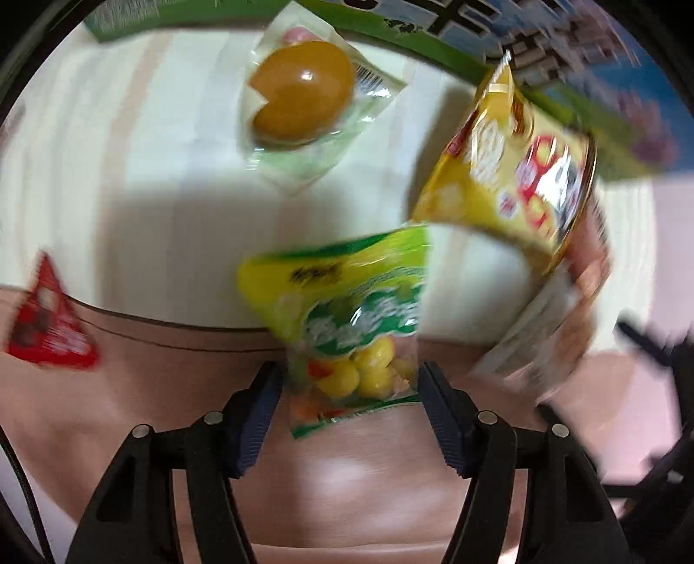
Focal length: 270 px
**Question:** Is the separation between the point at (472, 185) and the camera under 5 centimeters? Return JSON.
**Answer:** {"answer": false}

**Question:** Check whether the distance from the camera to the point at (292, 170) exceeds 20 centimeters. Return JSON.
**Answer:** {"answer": false}

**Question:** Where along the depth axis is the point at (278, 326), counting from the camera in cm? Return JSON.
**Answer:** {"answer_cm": 11.1}

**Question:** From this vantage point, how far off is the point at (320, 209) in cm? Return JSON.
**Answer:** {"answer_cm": 10.2}

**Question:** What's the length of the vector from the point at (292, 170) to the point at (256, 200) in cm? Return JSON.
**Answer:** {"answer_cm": 1.8}

